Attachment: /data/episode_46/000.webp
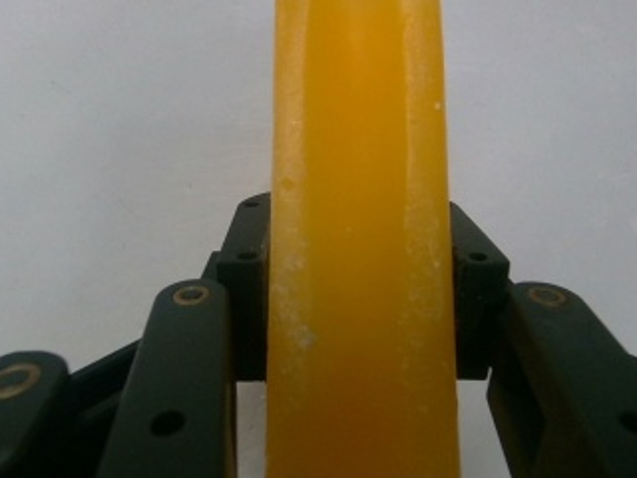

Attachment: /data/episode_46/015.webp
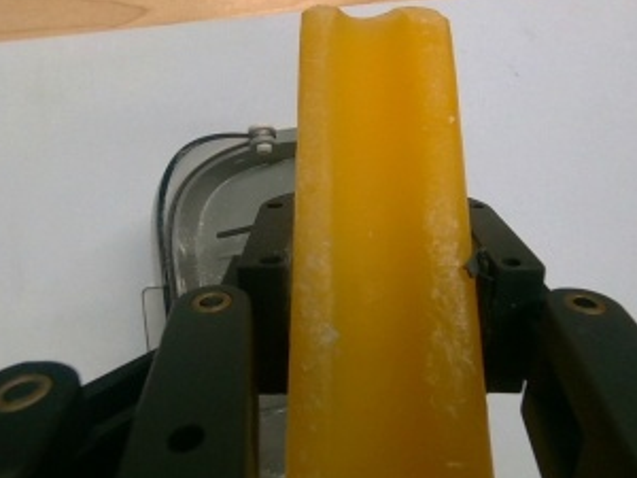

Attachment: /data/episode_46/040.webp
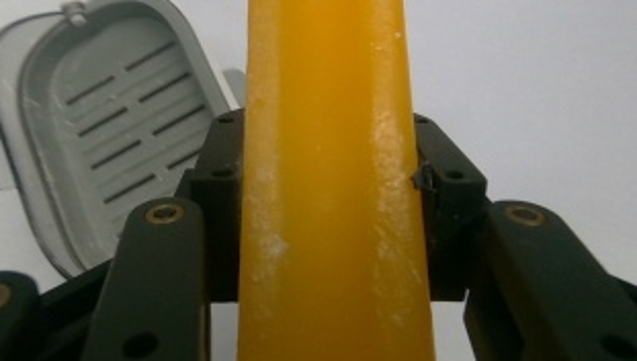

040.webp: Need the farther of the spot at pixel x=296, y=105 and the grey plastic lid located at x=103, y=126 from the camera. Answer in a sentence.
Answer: I think the grey plastic lid located at x=103, y=126.
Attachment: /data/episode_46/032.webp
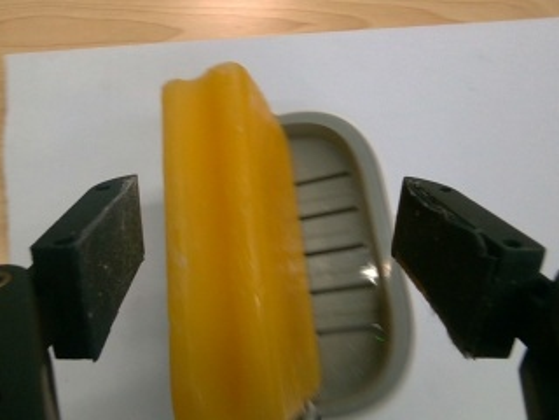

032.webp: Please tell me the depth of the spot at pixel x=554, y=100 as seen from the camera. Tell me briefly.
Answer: 10.9 inches from the camera.
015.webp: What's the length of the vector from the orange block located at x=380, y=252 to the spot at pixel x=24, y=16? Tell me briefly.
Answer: Best guess: 9.3 inches.
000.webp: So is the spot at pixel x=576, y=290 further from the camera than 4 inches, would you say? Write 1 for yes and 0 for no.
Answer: 1
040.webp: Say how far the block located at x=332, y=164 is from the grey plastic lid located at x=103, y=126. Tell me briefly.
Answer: About 5.6 inches.
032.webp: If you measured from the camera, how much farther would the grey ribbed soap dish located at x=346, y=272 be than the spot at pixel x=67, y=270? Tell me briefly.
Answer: 4.0 inches behind.
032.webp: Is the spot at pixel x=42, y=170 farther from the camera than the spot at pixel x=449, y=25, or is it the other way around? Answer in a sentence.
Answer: It's the spot at pixel x=449, y=25.
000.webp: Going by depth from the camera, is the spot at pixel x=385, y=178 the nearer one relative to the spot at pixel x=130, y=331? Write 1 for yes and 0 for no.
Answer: 1
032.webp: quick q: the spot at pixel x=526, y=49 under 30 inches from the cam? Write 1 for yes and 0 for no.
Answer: 1
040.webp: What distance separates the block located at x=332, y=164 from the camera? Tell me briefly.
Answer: 3.2 inches or so.
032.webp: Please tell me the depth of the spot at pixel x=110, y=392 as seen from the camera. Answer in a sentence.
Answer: I'd estimate 6.6 inches.
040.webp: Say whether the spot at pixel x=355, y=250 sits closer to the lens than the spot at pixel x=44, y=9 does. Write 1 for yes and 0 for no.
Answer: 1
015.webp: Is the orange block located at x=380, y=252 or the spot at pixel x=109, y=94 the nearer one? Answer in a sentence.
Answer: The orange block located at x=380, y=252 is in front.
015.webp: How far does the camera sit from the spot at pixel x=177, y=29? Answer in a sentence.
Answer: The depth is 8.7 inches.
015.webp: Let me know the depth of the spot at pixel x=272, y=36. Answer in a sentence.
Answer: I'd say 8.9 inches.
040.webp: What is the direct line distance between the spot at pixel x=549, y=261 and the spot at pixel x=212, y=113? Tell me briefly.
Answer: Looks like 5.5 inches.
